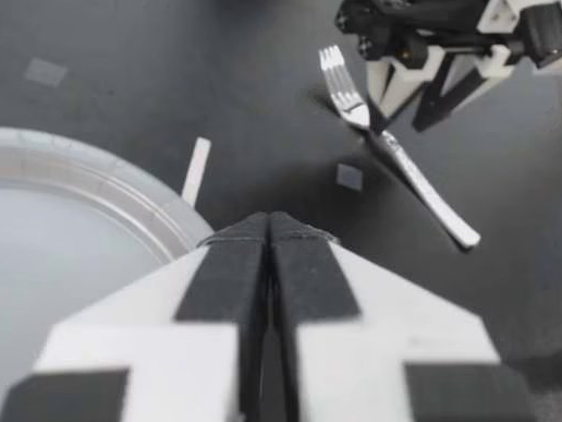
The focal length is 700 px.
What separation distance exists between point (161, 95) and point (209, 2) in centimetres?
9.4

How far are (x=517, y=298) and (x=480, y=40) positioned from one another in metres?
0.156

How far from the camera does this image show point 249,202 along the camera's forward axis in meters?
0.376

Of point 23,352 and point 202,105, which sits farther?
point 202,105

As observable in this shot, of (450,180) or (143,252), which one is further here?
(450,180)

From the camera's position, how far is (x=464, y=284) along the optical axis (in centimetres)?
39.6

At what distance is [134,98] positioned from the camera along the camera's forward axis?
38.9 centimetres

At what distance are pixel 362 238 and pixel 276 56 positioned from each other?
0.139 meters

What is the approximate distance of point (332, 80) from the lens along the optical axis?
0.451m

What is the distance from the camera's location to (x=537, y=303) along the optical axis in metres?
0.407

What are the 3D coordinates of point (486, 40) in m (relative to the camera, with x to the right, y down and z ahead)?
(0.098, -0.081, 0.330)

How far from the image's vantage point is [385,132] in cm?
44.1

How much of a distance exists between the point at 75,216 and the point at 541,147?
325 mm

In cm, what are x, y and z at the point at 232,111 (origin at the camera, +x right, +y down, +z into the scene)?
(-2.9, -5.8, 40.9)

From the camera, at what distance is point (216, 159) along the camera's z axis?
0.384 meters

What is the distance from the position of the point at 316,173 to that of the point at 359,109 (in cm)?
6.4

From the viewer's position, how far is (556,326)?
0.402 meters

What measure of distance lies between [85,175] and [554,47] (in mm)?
227

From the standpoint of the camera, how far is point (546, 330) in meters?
0.398

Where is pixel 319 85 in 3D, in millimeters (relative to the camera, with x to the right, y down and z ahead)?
(25, -81, 447)
